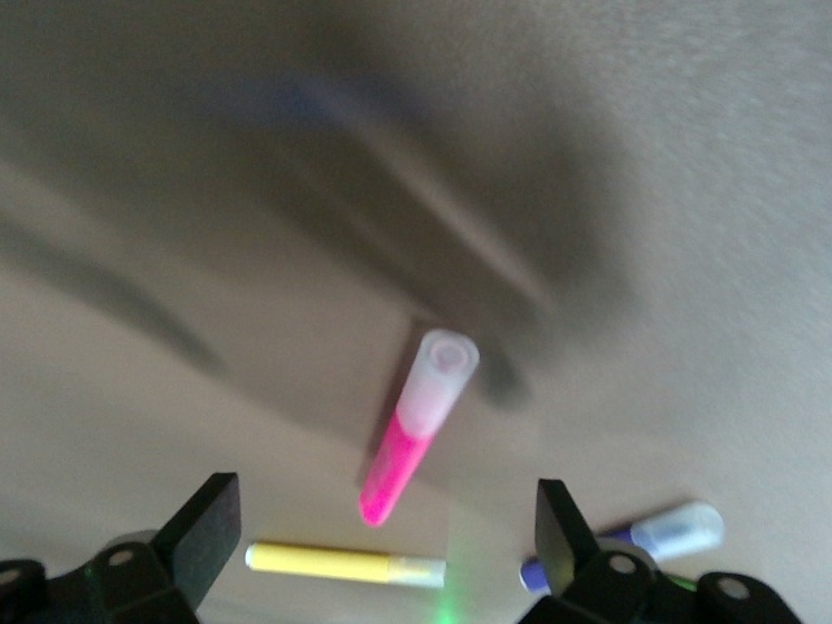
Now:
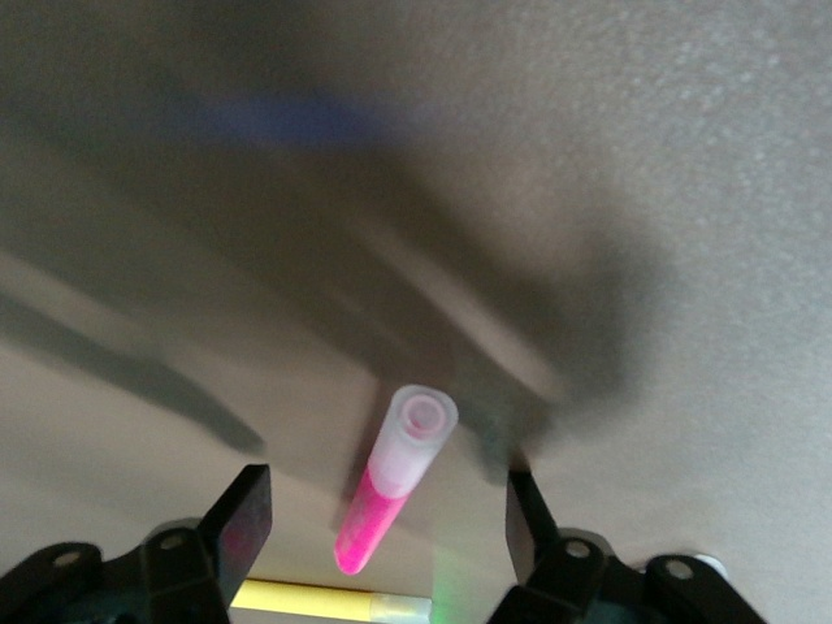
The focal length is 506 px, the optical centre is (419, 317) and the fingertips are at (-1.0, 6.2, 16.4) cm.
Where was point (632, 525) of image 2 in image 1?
[634, 474]
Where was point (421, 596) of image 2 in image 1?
[436, 556]
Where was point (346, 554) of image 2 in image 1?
[369, 503]
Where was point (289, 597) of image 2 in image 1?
[309, 559]
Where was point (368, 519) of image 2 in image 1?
[392, 465]
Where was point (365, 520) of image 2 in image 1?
[389, 467]
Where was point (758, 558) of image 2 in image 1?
[751, 506]
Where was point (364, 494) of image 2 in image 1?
[391, 437]
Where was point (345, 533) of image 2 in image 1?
[370, 480]
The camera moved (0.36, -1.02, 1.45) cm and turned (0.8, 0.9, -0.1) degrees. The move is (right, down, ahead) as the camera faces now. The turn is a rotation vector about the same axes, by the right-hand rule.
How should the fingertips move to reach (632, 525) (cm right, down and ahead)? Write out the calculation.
In image 1: (634, 474)
Lens distortion: small
Without the rotation = (634, 474) rotated by (-0.8, -0.9, 0.1) degrees = (625, 481)
Parallax in y = 481 - 525 = -44 px
Pixels from centre = 481 - 317 = 164 px
Depth = (focal length * move down - pixels from centre * move ahead) / parallax = (506 * (-1.02) - 164 * 1.45) / (-44) = (-516.12 - 237.8) / (-44) = -753.92 / (-44) = 17.1 cm
Right of the camera = (x - centre x) * depth / focal length = (632 - 419) * 17.1 / 506 = 7.2 cm
Down from the camera = (y - centre y) * depth / focal length = (525 - 317) * 17.1 / 506 = 7.0 cm
From the fingertips = (right, down, depth) - fingertips = (7.2, 7.0, 17.1) - (-1.0, 6.2, 16.4) = (8.2, 0.8, 0.7) cm
Between the fingers? no
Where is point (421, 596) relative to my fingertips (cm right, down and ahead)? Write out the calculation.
In image 1: (436, 556)
Lens distortion: small
Without the rotation = (436, 556) rotated by (-0.8, -0.9, 0.1) degrees = (428, 565)
Parallax in y = 565 - 596 = -31 px
Pixels from centre = 565 - 317 = 248 px
Depth = (focal length * move down - pixels from centre * move ahead) / parallax = (506 * (-1.02) - 248 * 1.45) / (-31) = (-516.12 - 359.6) / (-31) = -875.72 / (-31) = 28.2 cm
Right of the camera = (x - centre x) * depth / focal length = (421 - 419) * 28.2 / 506 = 0.1 cm
Down from the camera = (y - centre y) * depth / focal length = (596 - 317) * 28.2 / 506 = 15.5 cm
From the fingertips = (right, down, depth) - fingertips = (0.1, 15.5, 28.2) - (-1.0, 6.2, 16.4) = (1.1, 9.3, 11.8) cm
Between the fingers? no
